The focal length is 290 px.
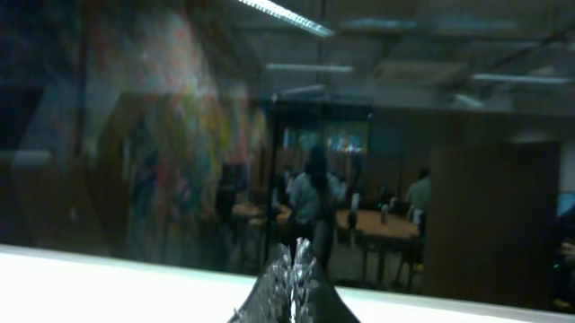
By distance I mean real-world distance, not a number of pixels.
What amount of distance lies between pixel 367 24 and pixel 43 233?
95.8 cm

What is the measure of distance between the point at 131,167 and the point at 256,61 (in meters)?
0.403

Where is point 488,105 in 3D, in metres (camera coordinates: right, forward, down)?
(0.440, 0.625, -0.119)

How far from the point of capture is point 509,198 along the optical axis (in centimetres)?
62.6

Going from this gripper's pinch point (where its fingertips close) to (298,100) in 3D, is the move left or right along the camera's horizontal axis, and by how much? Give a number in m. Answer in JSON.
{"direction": "right", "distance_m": 0.032}

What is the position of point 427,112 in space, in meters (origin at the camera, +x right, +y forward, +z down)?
(0.313, 0.639, -0.105)

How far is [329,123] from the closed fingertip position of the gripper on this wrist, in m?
0.589

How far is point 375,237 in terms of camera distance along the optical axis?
2.185ft

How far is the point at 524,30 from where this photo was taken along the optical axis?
610 millimetres

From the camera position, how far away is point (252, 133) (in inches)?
26.93

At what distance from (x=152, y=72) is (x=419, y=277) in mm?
791

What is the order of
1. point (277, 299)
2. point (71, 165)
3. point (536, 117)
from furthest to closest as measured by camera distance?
point (71, 165) → point (536, 117) → point (277, 299)

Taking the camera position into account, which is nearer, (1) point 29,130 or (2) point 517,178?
(2) point 517,178

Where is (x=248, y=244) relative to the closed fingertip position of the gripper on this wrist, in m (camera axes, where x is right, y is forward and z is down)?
(-0.087, 0.606, 0.168)

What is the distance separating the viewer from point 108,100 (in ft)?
2.352

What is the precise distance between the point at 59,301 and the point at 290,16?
29.17 inches

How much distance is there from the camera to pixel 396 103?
2.117 ft

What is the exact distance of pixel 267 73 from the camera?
0.671 m

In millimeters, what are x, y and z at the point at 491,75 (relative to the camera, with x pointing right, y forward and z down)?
(446, 622, -182)

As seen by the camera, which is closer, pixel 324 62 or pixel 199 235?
pixel 324 62

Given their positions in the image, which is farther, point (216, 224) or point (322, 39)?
point (216, 224)

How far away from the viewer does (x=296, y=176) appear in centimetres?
67.8

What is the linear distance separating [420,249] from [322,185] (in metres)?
0.266

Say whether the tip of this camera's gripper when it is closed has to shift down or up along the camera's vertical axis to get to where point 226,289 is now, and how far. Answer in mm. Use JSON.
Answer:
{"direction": "down", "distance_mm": 254}

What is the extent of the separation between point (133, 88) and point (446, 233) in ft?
2.652

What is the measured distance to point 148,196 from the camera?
0.721 meters

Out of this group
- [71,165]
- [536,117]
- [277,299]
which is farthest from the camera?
[71,165]
